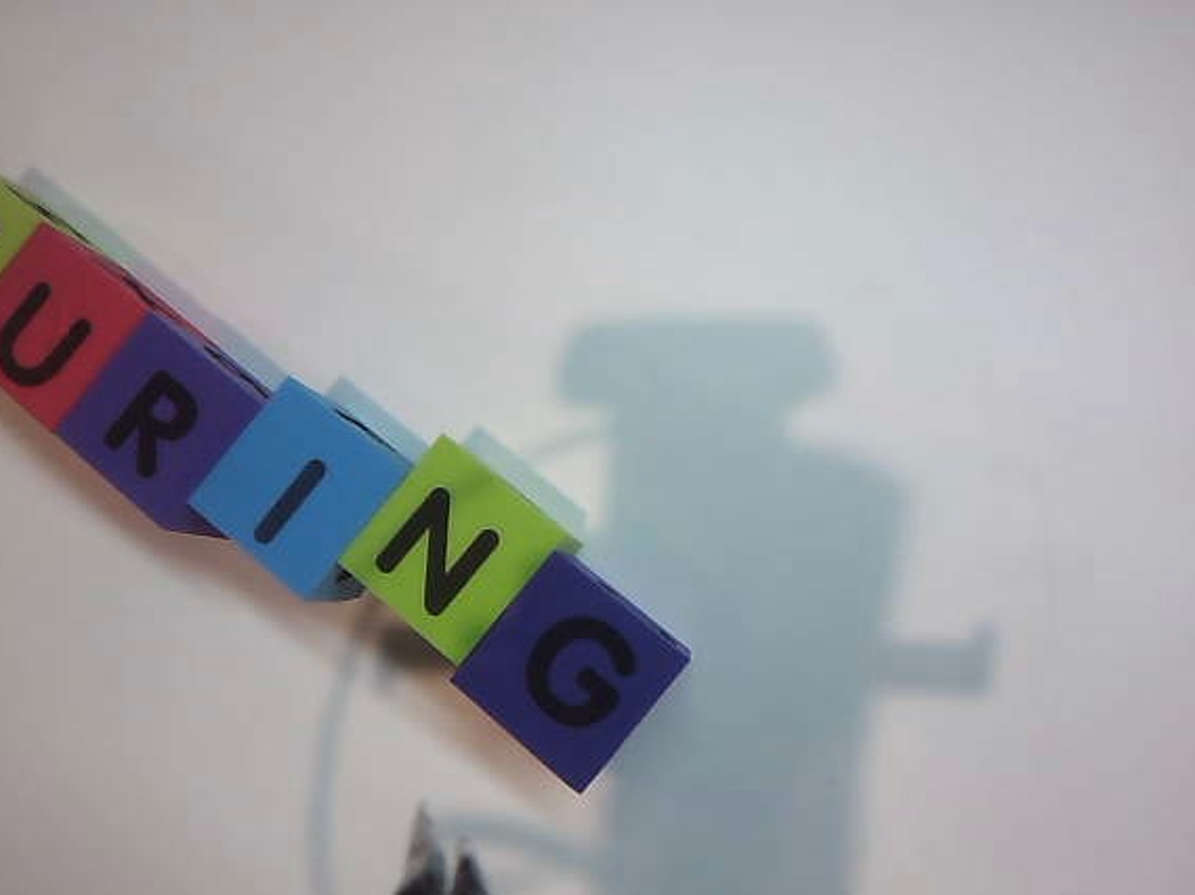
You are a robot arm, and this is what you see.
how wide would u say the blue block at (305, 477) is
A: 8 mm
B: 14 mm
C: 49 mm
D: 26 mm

C

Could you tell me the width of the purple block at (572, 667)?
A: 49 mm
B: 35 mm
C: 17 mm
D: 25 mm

A

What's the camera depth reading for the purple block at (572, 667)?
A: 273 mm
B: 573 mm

A

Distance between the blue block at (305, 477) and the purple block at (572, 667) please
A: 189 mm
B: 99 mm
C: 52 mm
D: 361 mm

B

